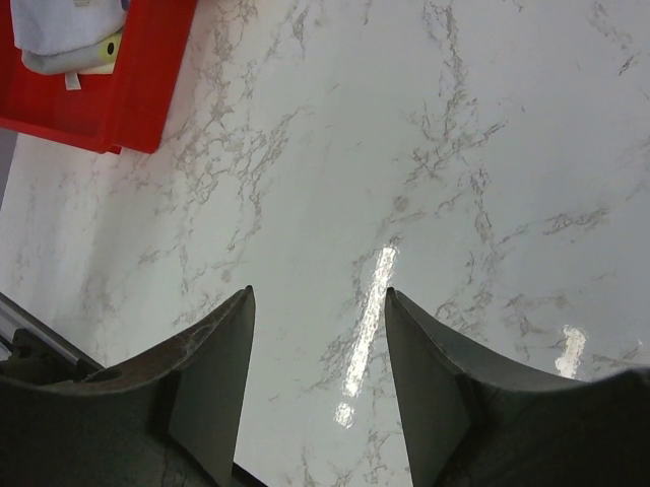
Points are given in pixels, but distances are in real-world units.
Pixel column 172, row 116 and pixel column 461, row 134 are 0.33 m apart.
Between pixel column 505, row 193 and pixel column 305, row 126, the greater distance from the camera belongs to pixel column 305, row 126.
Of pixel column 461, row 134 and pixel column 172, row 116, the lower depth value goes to pixel column 461, row 134.
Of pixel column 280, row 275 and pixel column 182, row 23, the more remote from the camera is pixel column 182, row 23.
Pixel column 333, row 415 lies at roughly 0.34 m from the camera.
